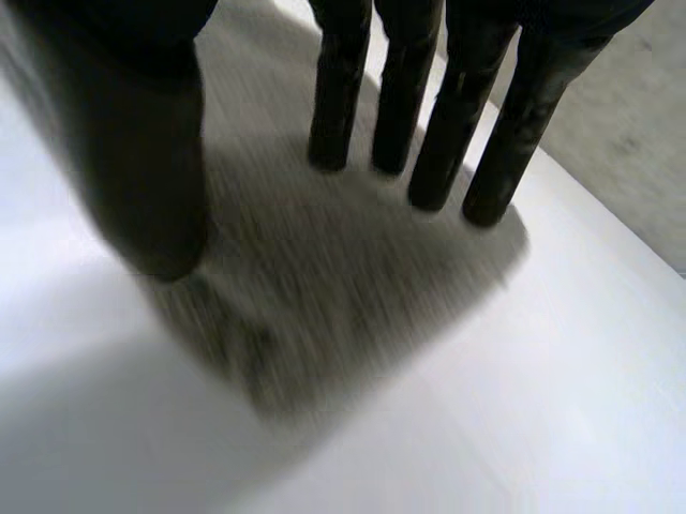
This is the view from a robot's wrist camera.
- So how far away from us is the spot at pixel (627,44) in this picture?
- 21.0 inches
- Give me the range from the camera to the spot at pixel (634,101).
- 21.3 inches
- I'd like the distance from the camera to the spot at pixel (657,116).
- 20.8 inches
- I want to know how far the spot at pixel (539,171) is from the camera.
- 20.3 inches
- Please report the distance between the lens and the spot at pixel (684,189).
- 20.6 inches
